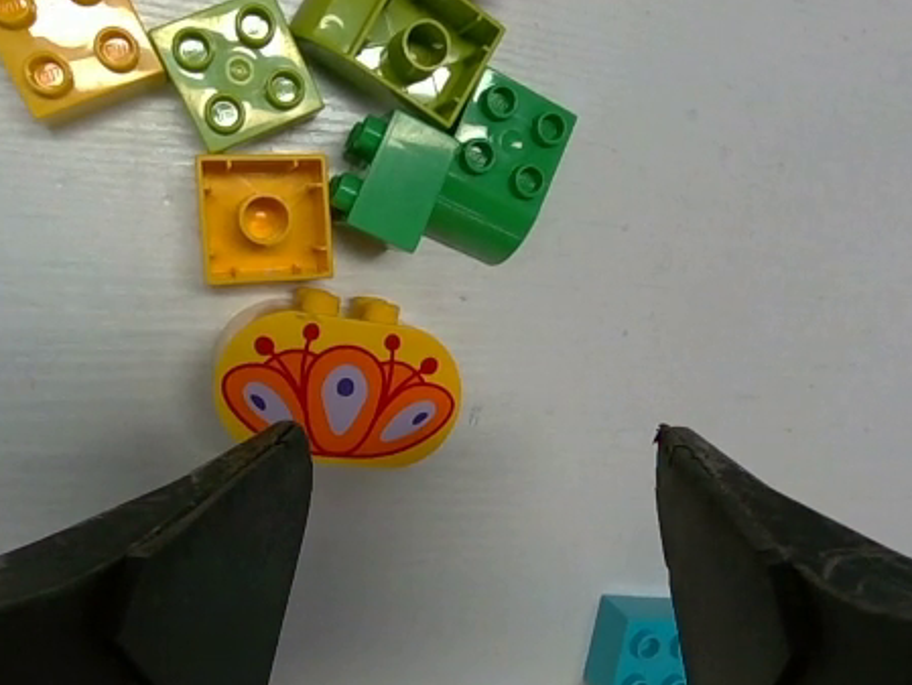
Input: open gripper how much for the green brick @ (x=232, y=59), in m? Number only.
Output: 0.030
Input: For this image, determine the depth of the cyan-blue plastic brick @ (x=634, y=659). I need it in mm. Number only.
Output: 265
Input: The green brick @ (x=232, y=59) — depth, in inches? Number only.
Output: 7.7
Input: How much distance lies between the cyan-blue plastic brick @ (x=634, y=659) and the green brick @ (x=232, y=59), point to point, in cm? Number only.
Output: 21.8
